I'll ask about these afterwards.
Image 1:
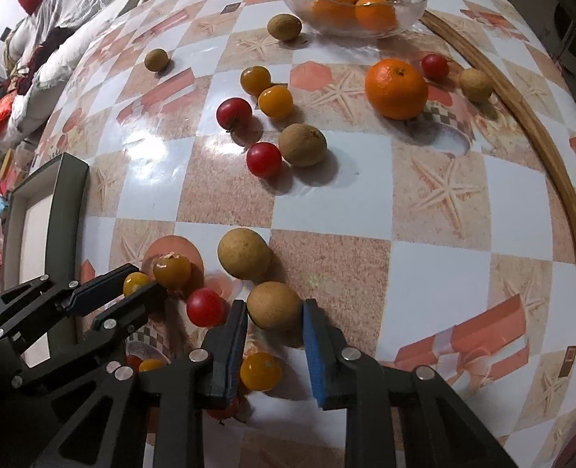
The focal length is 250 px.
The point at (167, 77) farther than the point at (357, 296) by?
6.1 cm

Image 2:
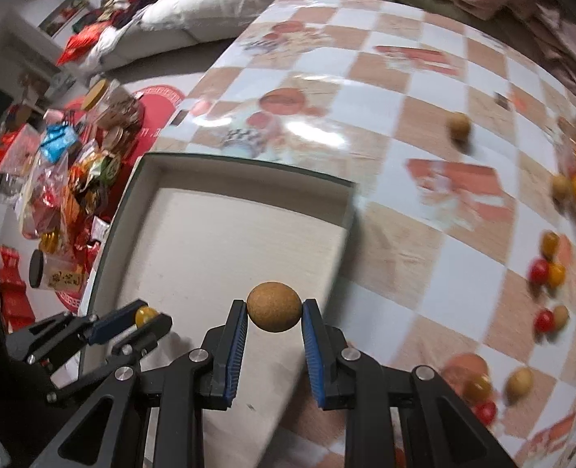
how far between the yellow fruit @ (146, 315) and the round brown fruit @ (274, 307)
11.7 cm

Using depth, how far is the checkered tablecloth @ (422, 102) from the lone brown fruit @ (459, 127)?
5.3 cm

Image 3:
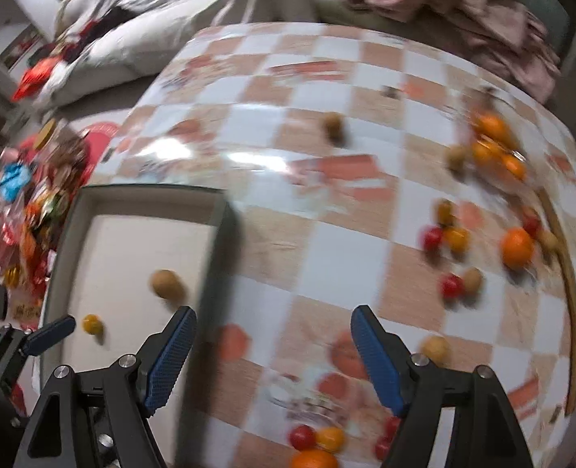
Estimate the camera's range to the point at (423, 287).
18.0 cm

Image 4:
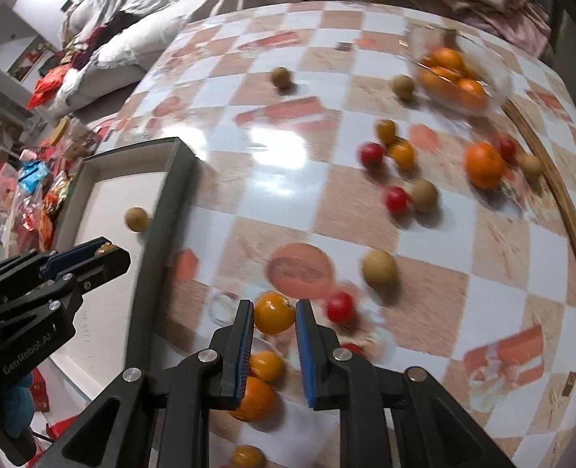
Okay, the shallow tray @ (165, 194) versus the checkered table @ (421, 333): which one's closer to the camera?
The checkered table

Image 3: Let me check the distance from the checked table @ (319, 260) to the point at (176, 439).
18.7 cm

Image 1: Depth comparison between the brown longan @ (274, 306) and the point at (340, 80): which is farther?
The point at (340, 80)

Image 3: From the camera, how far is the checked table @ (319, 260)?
19.9 cm

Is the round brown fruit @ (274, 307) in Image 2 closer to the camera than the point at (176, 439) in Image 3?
Yes

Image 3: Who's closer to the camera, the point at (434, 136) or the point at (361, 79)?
The point at (434, 136)

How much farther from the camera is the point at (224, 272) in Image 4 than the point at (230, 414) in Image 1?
8.2 cm

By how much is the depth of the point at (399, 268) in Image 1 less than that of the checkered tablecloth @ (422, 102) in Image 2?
7.5 cm

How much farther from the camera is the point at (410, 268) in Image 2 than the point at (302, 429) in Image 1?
5.1 cm

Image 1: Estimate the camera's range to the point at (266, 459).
11.2 cm

